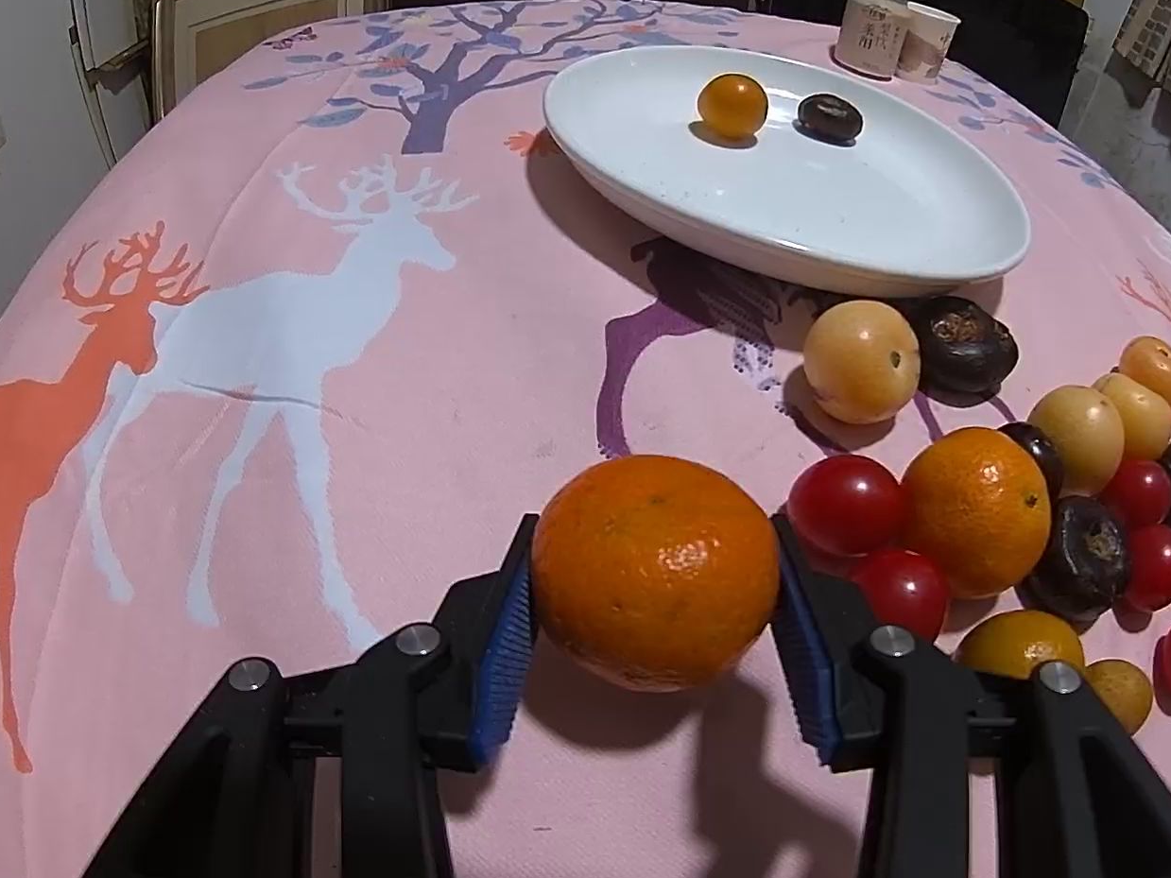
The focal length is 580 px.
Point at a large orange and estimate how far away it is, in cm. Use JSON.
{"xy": [653, 559], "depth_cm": 9.0}
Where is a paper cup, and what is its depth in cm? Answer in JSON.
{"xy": [932, 26], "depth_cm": 46.0}
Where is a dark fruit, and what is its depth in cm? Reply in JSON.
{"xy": [1078, 576], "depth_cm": 13.1}
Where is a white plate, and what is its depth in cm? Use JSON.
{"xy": [905, 210], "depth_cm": 28.2}
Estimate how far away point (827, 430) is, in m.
0.183
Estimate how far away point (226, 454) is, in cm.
14.1
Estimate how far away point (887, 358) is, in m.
0.170
